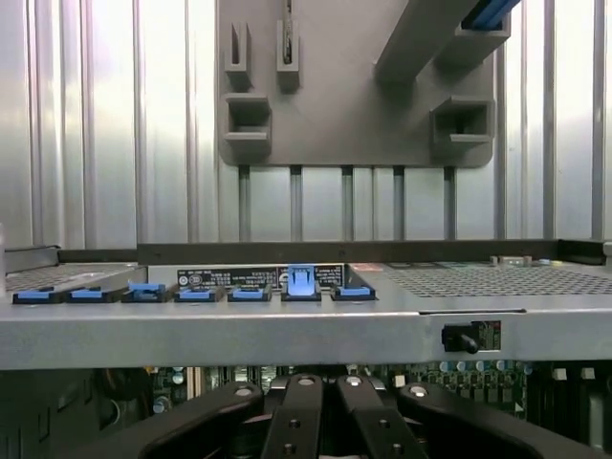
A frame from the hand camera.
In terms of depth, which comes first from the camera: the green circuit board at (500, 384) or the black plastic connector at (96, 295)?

black plastic connector

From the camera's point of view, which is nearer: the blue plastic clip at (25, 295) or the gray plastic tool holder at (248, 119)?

blue plastic clip

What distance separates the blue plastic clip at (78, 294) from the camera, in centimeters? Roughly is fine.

14

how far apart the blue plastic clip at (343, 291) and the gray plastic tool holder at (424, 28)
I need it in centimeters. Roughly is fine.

15

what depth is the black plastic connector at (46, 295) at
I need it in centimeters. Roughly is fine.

14

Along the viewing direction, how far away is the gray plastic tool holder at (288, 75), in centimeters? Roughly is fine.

26

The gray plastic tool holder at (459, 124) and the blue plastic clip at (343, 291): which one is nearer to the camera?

blue plastic clip

